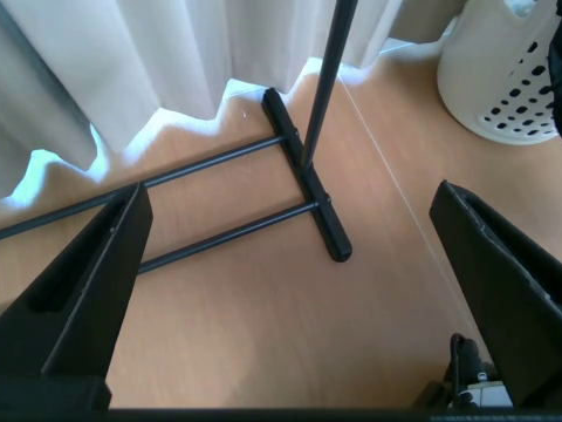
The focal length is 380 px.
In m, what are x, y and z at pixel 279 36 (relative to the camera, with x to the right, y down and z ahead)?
(-0.004, -0.321, 0.706)

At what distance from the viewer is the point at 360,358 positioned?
0.71 m

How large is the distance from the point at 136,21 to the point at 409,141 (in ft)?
1.98

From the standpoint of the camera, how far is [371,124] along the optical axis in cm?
88.5

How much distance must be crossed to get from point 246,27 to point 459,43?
44.2 cm

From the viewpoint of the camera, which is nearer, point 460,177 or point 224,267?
point 224,267

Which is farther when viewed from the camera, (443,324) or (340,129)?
(340,129)

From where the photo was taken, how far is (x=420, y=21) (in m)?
0.87

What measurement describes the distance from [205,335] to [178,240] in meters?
0.19

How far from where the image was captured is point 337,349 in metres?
0.72

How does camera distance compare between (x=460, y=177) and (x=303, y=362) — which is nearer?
(x=303, y=362)

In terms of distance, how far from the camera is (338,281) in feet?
2.49

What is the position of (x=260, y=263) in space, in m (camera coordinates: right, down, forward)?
(-0.041, 0.103, 0.762)

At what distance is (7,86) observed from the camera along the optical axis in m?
0.55

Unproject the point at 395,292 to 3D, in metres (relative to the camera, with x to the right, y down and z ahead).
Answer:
(0.222, 0.159, 0.758)

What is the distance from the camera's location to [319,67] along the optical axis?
0.92m

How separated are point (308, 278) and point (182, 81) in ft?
1.46

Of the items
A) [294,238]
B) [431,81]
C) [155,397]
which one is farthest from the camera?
[431,81]

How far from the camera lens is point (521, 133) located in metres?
0.81

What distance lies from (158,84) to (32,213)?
373 millimetres

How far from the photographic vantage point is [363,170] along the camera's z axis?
2.769 ft

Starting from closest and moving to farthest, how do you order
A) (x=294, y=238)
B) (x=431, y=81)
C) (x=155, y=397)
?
(x=155, y=397)
(x=294, y=238)
(x=431, y=81)

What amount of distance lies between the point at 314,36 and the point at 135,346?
731 millimetres
